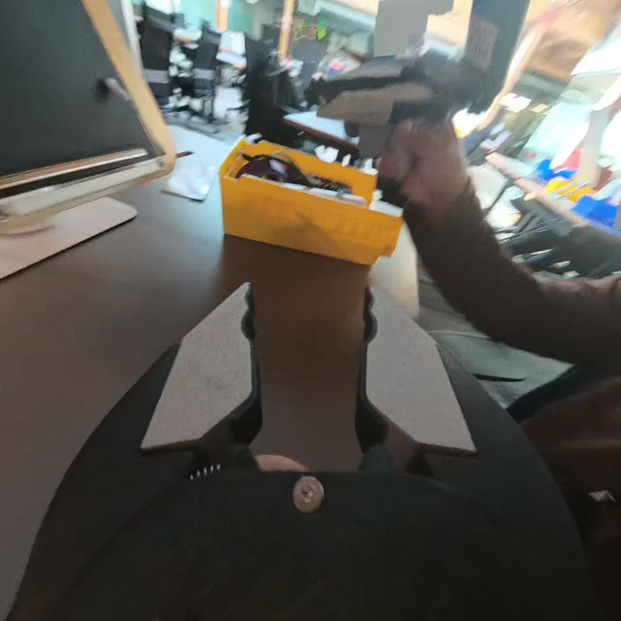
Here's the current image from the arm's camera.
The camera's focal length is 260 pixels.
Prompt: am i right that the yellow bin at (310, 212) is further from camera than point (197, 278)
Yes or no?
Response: yes

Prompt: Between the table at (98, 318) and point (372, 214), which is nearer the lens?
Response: the table at (98, 318)

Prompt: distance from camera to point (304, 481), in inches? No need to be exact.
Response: 2 inches

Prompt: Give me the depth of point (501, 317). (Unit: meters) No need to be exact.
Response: 0.37 meters

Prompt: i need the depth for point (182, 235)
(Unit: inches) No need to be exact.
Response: 16 inches

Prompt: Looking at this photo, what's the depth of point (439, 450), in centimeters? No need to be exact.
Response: 6 centimeters

